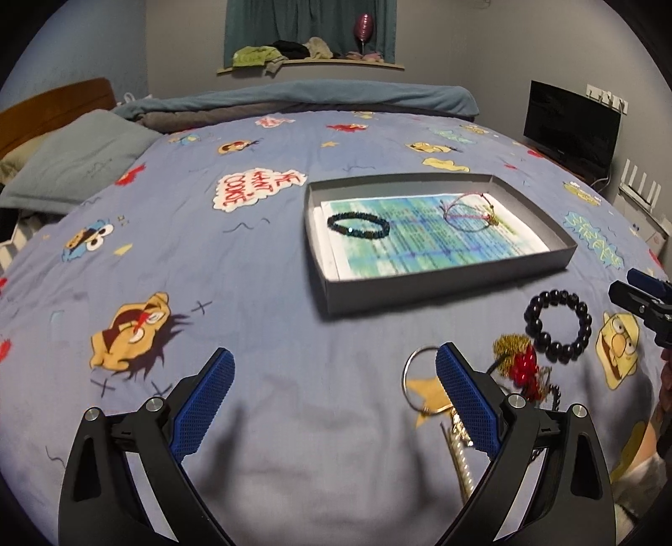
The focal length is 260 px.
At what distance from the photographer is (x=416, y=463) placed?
11.8cm

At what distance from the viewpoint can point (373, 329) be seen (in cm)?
18.5

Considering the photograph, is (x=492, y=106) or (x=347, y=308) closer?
(x=347, y=308)

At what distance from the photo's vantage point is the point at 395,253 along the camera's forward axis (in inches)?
9.83

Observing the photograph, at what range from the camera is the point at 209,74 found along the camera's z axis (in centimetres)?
145.4

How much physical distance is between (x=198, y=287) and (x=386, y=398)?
190 millimetres

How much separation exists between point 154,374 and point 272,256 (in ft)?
0.514

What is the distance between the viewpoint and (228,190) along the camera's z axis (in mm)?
366

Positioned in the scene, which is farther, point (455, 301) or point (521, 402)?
point (455, 301)

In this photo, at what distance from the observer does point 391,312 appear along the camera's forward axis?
0.637 ft

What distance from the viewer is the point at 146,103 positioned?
759 mm

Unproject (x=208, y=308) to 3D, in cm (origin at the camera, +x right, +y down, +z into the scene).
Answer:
(-11.0, 2.7, 20.4)

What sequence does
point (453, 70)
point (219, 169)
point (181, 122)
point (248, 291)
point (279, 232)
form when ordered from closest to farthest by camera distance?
point (248, 291) < point (279, 232) < point (219, 169) < point (181, 122) < point (453, 70)

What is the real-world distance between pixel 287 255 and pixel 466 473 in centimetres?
23.8

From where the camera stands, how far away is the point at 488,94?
150.0cm

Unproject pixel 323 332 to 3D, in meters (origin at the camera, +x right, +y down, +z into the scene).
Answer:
(-0.009, 0.040, 0.185)

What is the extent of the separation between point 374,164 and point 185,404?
46.1cm

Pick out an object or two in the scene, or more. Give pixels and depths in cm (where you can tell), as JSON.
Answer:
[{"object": "black screen", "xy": [571, 121]}, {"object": "metal ring", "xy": [418, 381]}, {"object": "folded blanket", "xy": [294, 96], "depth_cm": 91.4}, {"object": "pink string bracelet", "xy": [468, 211]}, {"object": "pillow", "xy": [79, 155]}, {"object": "grey shallow box", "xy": [440, 290], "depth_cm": 19.4}]
